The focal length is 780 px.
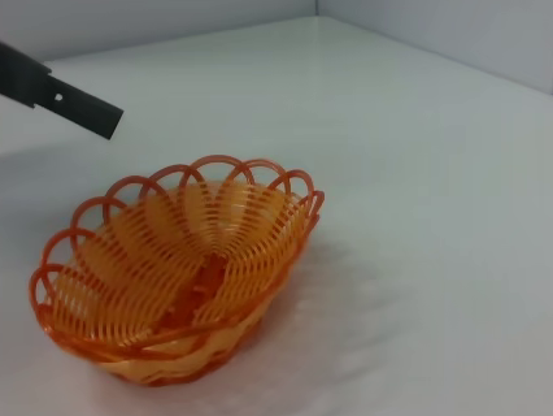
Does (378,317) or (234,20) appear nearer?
(378,317)

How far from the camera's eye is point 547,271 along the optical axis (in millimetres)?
425

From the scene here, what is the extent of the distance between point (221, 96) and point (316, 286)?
339 millimetres

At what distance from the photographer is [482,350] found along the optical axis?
0.37 metres

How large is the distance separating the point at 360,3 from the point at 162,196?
1.735 ft

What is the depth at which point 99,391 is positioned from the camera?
0.36 m

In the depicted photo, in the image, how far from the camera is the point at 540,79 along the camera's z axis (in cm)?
67.7

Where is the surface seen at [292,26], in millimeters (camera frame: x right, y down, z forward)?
(20, -220, 948)

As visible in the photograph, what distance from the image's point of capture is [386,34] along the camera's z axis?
86.6 cm

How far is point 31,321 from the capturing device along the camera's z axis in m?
0.41

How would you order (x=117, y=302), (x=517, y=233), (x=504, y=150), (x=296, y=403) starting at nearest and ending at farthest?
(x=296, y=403)
(x=117, y=302)
(x=517, y=233)
(x=504, y=150)

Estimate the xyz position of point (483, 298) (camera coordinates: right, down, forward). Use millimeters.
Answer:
(105, 46, 406)

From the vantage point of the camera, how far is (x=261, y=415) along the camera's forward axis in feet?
1.10

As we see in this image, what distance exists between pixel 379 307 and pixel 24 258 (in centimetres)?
21.5

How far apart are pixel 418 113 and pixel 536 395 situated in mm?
350

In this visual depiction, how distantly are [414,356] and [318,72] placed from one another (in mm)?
456

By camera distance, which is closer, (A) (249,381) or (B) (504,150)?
(A) (249,381)

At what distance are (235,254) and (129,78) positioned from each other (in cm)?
41.2

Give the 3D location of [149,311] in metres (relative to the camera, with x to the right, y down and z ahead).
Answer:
(-0.063, 0.051, 0.393)

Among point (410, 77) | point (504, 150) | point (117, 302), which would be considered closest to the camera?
point (117, 302)

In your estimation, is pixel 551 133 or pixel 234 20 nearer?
pixel 551 133

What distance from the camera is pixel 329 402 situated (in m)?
0.34

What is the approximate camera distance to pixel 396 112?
658mm
